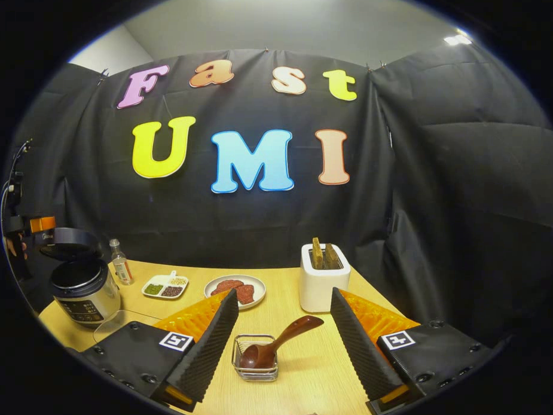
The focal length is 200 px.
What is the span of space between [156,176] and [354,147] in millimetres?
992

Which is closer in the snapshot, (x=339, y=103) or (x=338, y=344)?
(x=338, y=344)

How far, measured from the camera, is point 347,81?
0.877 meters

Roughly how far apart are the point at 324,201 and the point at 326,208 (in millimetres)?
44

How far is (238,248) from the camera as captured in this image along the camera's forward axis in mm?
851

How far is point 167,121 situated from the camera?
29.00 inches

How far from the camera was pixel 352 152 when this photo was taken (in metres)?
0.898

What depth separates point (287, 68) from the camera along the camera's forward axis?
2.689 ft

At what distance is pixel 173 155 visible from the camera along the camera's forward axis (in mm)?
746

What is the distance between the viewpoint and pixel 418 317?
55.6 centimetres

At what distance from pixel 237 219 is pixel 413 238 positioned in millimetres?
831

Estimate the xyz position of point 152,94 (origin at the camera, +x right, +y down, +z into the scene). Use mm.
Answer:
(-697, -712, 697)

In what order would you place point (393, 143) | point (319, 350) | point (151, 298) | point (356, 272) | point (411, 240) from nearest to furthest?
point (319, 350), point (151, 298), point (356, 272), point (411, 240), point (393, 143)

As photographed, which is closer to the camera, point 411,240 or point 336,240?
point 411,240

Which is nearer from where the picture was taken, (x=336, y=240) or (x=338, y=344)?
(x=338, y=344)

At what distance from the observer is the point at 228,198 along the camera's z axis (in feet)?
2.710

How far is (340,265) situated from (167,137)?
0.928 metres

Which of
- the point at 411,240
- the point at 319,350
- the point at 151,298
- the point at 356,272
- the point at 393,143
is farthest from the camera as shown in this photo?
the point at 393,143

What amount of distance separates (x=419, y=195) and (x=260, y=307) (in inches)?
33.18

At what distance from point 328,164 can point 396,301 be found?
883 mm

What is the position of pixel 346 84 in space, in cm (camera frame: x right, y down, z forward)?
(41.8, -86.7, 87.9)

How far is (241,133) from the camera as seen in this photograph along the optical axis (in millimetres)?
812

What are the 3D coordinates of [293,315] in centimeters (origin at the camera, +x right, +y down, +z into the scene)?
(4.6, 34.0, 45.2)
